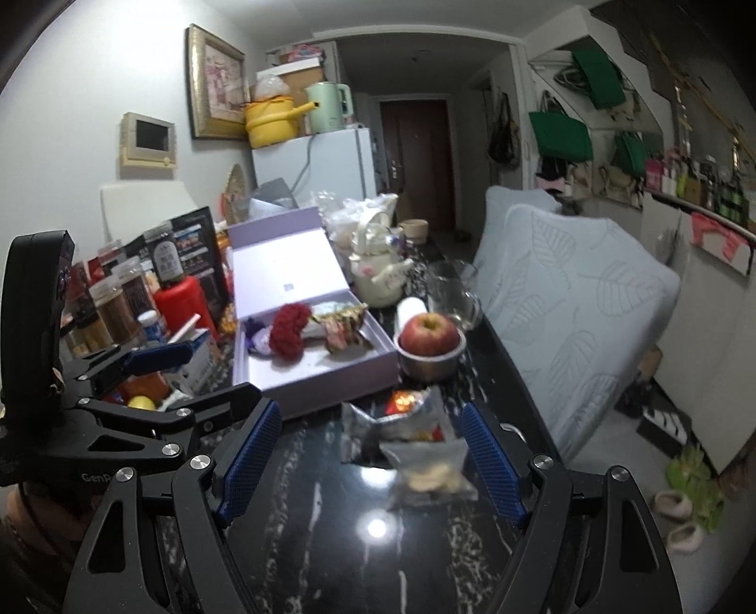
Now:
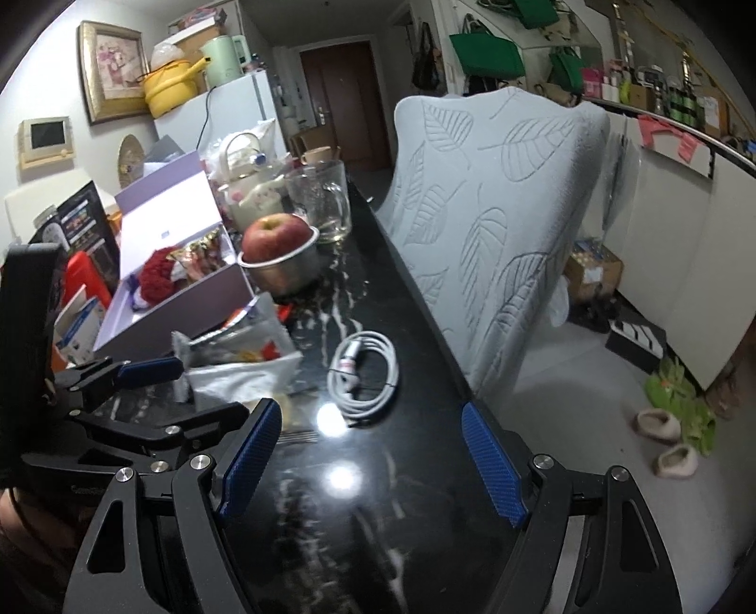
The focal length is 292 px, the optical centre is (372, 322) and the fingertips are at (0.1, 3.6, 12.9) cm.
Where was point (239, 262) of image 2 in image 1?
[399, 350]
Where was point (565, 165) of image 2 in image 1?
[645, 319]
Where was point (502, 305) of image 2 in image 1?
[579, 407]
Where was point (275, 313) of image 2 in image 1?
[440, 404]
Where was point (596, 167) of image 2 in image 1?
[665, 324]
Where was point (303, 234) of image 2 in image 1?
[457, 338]
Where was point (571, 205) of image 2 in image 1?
[642, 347]
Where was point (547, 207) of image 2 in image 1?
[626, 344]
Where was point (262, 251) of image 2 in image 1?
[426, 348]
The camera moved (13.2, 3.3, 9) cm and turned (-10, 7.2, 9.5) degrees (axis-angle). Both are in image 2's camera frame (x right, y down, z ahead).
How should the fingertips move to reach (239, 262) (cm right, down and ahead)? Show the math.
In image 1: (399, 350)
Lens distortion: too large to triangulate
Depth by eye ≈ 28.8 cm
Right of the camera ≈ -14.3 cm
Down from the camera ≈ -6.5 cm
From the fingertips = (right, down, depth) − fingertips = (-14.3, -6.5, 28.8) − (0.1, 3.6, 12.9) = (-14.4, -10.1, 15.9) cm
If I closed now, would that point be between the fingertips? no
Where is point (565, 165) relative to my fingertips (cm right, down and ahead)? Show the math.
In image 1: (645, 319)
Lens distortion: too large to triangulate
Depth by eye ≈ 18.0 cm
Right of the camera ≈ 16.4 cm
Down from the camera ≈ -13.4 cm
From the fingertips = (right, down, depth) − fingertips = (16.4, -13.4, 18.0) − (0.1, 3.6, 12.9) = (16.3, -17.0, 5.1) cm
If I closed now, would that point be between the fingertips? no
